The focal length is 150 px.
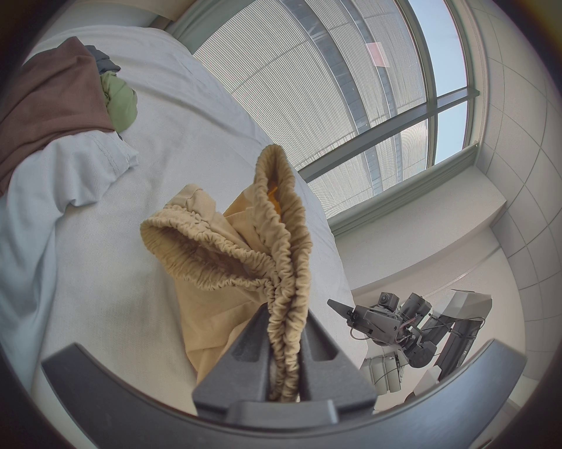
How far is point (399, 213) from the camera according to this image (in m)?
1.704

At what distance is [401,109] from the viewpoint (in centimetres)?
95.7

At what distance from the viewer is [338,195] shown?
1.647m

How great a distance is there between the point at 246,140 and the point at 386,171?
1.609 m

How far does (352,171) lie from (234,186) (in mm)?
1421

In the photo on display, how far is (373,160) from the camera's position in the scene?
4.359ft

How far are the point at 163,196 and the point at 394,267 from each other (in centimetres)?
213.3

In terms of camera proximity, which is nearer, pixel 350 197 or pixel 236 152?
pixel 236 152

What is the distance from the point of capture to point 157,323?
116 mm

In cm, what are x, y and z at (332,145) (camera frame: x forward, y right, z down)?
(124.7, 46.4, -72.2)

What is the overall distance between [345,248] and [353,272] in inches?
13.33

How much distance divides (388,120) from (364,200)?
0.938m

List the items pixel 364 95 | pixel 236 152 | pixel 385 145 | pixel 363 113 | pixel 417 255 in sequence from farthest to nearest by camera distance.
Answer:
pixel 417 255
pixel 385 145
pixel 363 113
pixel 364 95
pixel 236 152

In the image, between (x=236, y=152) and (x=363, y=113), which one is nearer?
(x=236, y=152)

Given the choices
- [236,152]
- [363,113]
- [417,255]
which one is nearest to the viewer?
[236,152]

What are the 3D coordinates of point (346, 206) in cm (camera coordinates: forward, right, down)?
(179.1, 81.5, -22.4)

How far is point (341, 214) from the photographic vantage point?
5.855 ft

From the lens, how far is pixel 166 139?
221 mm

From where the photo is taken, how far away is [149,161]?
0.181 m

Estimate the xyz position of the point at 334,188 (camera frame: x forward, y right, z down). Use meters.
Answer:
(1.561, 0.574, -0.387)

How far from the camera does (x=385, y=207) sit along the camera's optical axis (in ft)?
5.576

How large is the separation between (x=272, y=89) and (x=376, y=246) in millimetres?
1979

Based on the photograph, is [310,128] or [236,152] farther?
[310,128]
